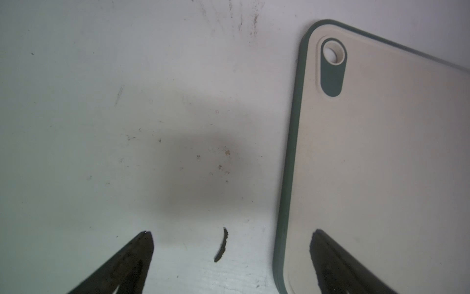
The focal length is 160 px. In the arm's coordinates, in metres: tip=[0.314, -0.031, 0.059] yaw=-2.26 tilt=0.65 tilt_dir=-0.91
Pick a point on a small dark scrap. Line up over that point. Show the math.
Small dark scrap: pixel (217, 257)
Going straight down, the gripper lands at: (223, 216)
Error right in the picture ~ -0.005 m
Error up in the picture ~ -0.032 m
Picture right, in the arm's axes = (cos(yaw), sin(yaw)) = (cos(-2.26), sin(-2.26)) = (-0.636, -0.772)
Picture up, in the arm's axes = (-sin(yaw), cos(yaw)) = (0.772, -0.636)
Move = error right * picture right + error up * picture up = -0.005 * (-0.636, -0.772) + (-0.032) * (0.772, -0.636) = (-0.022, 0.024) m
Goal = tip + move = (0.314, -0.031) + (-0.022, 0.024) = (0.292, -0.007) m
Distance to move = sqrt((-0.022)**2 + 0.024**2) = 0.033 m
Lined up to begin with (within 0.02 m)? 0.033 >= 0.02, so no
